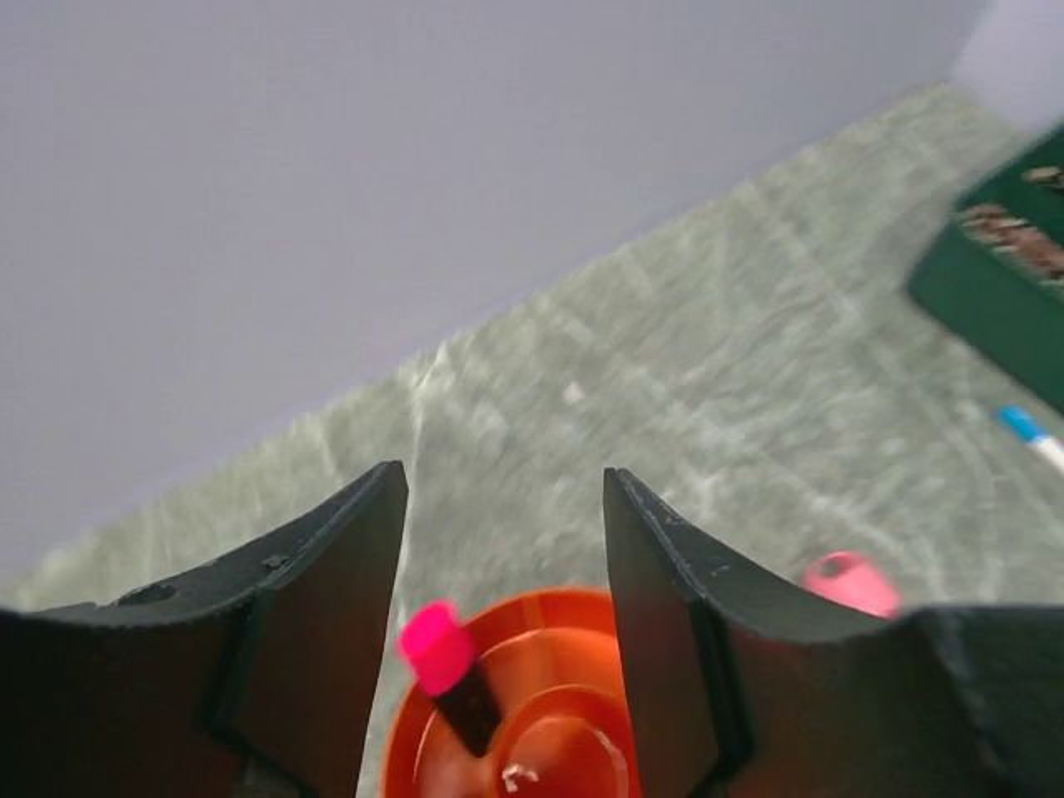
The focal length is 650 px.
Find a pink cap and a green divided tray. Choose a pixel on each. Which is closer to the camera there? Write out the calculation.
Pink cap: at (438, 649), depth ≈ 24.7 cm
Green divided tray: at (981, 291), depth ≈ 47.5 cm
Compare the depths: 24.7 < 47.5
Closer: pink cap
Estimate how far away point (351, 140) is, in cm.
32.1
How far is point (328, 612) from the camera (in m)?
0.096
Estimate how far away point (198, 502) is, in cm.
40.0
